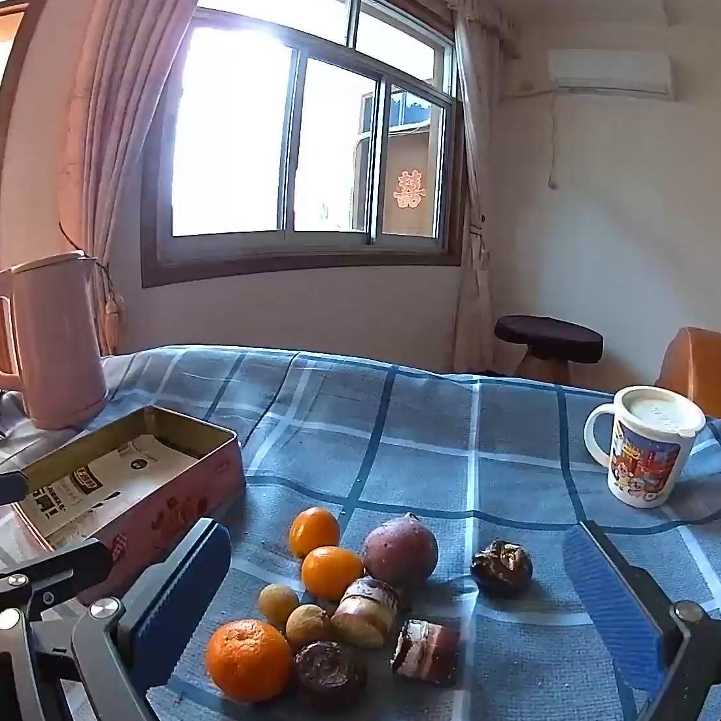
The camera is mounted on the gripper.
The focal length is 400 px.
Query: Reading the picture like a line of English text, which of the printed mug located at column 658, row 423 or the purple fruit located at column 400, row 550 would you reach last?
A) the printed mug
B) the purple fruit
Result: A
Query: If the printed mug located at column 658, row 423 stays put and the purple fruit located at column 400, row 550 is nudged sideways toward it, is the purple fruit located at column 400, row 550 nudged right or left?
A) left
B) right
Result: B
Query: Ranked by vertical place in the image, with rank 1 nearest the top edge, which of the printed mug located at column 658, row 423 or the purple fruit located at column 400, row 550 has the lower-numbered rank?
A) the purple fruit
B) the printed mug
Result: B
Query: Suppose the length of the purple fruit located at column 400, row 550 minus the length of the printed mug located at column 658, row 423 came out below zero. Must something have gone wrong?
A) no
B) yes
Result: A
